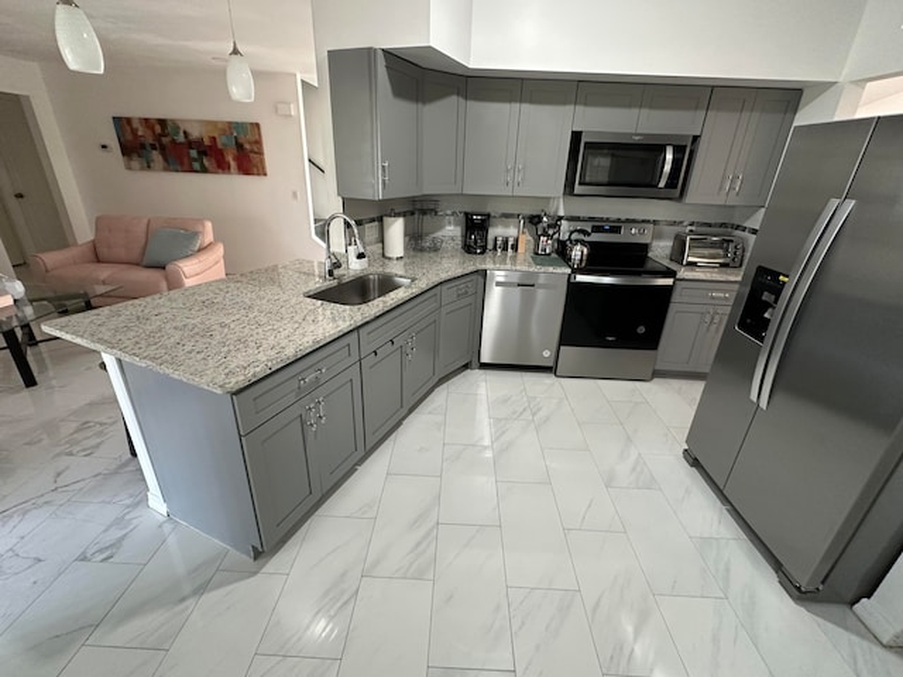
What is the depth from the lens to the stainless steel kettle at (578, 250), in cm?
295.1
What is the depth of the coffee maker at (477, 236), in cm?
320.1
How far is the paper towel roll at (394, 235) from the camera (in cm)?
285.9
